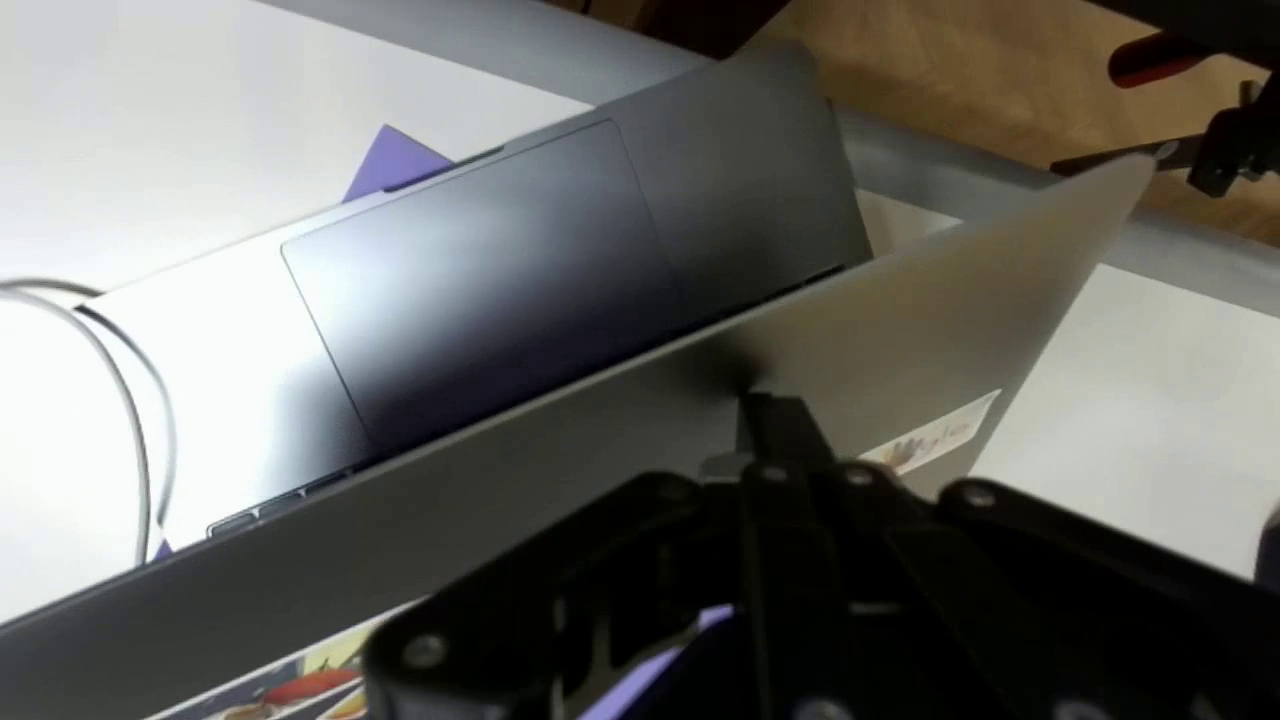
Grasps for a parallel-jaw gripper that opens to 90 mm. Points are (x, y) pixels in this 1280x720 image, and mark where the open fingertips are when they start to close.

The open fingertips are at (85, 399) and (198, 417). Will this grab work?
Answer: Yes

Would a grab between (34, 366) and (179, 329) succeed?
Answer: Yes

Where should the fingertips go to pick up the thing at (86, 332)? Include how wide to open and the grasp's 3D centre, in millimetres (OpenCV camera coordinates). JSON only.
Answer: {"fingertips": [[99, 400], [172, 372]], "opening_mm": 27, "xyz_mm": [-189, 9, 274]}

